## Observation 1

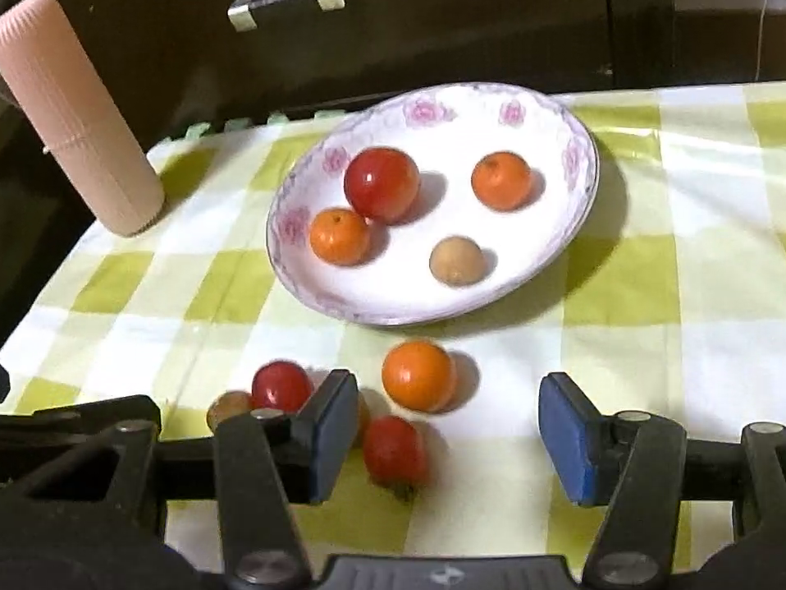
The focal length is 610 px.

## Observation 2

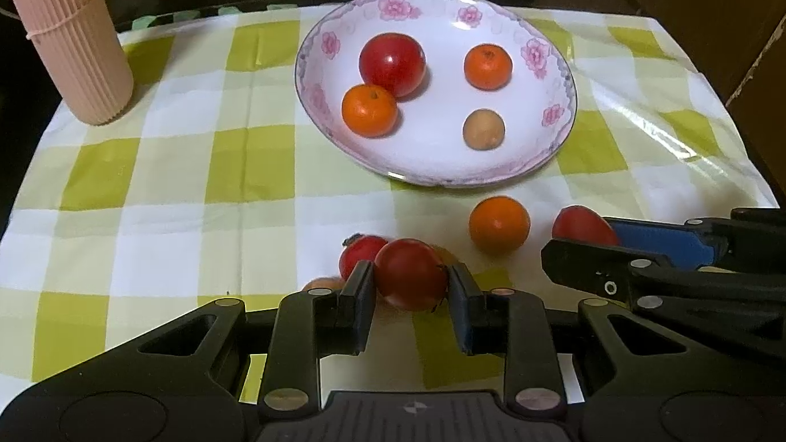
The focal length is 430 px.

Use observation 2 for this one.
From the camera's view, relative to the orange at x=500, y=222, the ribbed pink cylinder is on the left.
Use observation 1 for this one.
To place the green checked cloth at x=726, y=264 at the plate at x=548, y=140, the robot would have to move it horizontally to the left in the image.
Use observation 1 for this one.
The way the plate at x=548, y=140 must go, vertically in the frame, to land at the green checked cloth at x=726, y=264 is down.
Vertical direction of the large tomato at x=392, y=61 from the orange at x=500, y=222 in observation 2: up
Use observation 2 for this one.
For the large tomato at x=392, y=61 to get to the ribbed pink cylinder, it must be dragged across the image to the left.
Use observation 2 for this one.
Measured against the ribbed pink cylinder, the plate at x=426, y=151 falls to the right in the image.
